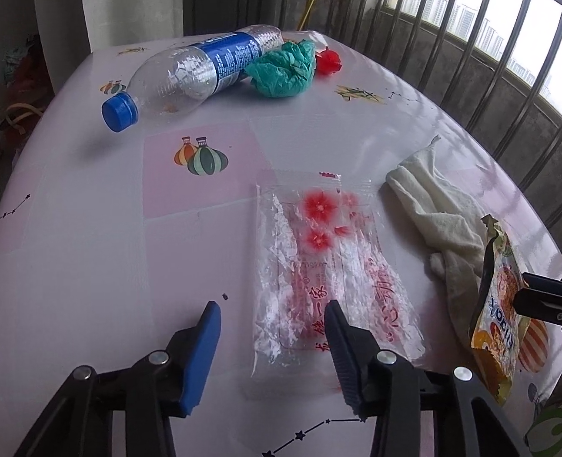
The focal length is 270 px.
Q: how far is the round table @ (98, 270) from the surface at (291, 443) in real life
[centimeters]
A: It's about 13.4 cm.
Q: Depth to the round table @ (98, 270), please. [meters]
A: I'd say 0.124 m.
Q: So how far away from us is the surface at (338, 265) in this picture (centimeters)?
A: It's 14.9 cm away.
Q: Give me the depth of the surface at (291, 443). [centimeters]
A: Approximately 8.9 cm.
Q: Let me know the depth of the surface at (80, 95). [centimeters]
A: About 24.9 cm from the camera.
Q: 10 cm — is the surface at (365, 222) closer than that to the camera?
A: no
